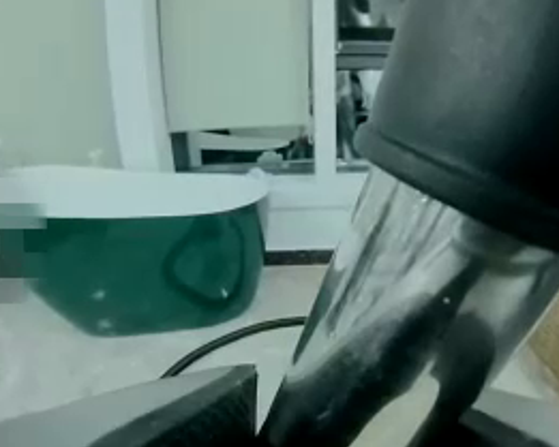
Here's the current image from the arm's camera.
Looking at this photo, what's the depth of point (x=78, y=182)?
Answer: 141 centimetres
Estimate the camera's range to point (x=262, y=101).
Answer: 158 centimetres
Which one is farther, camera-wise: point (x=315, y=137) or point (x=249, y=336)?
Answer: point (x=315, y=137)
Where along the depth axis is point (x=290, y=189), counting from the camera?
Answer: 159 centimetres
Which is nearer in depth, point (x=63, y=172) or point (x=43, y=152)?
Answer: point (x=63, y=172)
